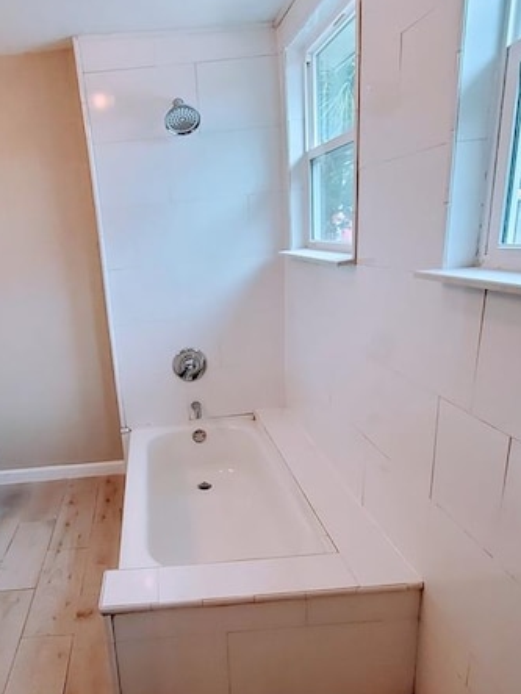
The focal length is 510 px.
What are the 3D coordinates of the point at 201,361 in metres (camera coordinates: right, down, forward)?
(-0.35, 0.12, 2.86)

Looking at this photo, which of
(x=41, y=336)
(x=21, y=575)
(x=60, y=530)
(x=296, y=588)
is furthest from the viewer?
(x=41, y=336)

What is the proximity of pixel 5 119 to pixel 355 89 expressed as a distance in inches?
73.5

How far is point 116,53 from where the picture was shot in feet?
8.39

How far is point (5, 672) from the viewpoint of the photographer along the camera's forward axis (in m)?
1.50

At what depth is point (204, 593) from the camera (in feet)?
4.50

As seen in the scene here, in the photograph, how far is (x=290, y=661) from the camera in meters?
1.43

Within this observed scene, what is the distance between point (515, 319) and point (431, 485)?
0.52 m

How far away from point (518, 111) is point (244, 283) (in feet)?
5.71

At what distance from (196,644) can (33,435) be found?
79.2 inches

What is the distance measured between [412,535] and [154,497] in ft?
4.23

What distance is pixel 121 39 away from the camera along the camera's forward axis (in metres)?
2.56

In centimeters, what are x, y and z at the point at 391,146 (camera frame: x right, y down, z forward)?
(34, -53, 159)

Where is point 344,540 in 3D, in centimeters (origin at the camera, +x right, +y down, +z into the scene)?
(27, 66, 167)

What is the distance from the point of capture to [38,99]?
271 cm

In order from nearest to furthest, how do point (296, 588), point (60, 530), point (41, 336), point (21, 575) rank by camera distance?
1. point (296, 588)
2. point (21, 575)
3. point (60, 530)
4. point (41, 336)

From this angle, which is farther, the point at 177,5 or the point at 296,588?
the point at 177,5

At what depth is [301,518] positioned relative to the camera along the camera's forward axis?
6.26 feet

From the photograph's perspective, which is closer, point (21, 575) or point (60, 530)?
point (21, 575)

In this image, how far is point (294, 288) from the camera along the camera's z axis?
2.67 metres

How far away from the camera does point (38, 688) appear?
1444 mm

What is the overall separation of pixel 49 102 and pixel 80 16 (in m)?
0.53
